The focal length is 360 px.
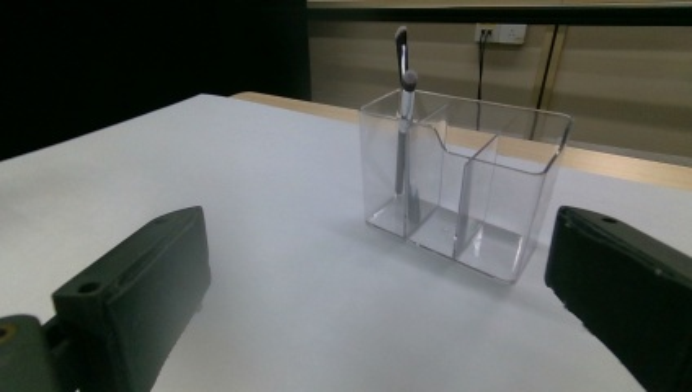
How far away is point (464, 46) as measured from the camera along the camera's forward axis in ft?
4.492

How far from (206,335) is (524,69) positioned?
1428mm

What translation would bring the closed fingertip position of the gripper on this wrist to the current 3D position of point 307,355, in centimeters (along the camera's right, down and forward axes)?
(-3.1, 8.5, 9.1)

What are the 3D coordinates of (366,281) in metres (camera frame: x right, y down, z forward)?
(0.015, 0.061, 0.248)

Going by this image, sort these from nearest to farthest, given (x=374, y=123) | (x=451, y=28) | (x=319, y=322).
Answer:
(x=319, y=322) < (x=374, y=123) < (x=451, y=28)

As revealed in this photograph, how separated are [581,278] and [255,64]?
1.241 metres

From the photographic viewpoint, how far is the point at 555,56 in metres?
1.232

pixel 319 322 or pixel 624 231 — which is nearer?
pixel 624 231

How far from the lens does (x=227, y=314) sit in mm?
232

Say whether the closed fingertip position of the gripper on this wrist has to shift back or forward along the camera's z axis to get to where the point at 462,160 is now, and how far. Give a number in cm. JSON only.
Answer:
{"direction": "forward", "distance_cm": 10.3}

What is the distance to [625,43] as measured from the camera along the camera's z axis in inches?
43.84

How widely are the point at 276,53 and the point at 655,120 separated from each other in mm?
1283

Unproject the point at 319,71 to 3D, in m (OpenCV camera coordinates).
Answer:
(-0.135, -0.635, 1.813)

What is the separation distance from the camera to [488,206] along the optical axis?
0.218 metres

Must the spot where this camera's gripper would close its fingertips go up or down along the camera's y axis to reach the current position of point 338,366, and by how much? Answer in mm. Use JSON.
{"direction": "down", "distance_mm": 89}

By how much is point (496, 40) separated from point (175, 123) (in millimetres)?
1192

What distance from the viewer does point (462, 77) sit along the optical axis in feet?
4.683

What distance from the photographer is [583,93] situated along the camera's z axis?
4.057 feet

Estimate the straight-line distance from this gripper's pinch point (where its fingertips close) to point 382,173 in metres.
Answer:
0.155

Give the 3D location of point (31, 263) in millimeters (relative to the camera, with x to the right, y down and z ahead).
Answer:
(-256, 56, 287)

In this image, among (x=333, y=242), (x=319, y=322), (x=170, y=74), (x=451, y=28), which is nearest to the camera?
(x=319, y=322)

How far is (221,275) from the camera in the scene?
26.3 cm

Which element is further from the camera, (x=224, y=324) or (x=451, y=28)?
(x=451, y=28)

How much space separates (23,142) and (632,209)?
39.54 inches

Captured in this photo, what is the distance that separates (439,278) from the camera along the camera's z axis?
246 millimetres

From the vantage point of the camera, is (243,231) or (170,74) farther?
(170,74)

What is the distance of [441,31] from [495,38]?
0.212 metres
